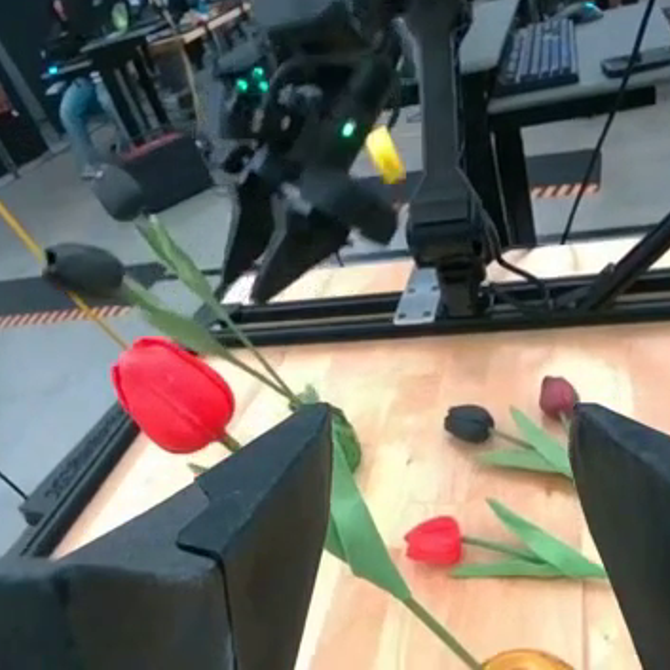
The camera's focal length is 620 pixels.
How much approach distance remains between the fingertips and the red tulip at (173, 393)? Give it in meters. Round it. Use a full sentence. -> The approach-axis offset between the TCP and the red tulip at (173, 393) is 0.10 meters.
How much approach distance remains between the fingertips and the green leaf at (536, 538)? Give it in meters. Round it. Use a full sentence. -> The approach-axis offset between the TCP and the green leaf at (536, 538) is 0.28 meters.
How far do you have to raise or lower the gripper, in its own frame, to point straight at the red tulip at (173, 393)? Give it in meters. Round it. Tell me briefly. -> Go 0.04 meters down.
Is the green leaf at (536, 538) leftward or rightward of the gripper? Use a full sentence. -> Compared with the jaws, the green leaf at (536, 538) is off to the right.
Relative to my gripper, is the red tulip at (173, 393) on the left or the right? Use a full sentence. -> Relative to the gripper, the red tulip at (173, 393) is on the left.
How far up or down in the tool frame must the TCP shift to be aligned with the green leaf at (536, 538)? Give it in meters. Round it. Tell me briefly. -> Go 0.24 meters down.
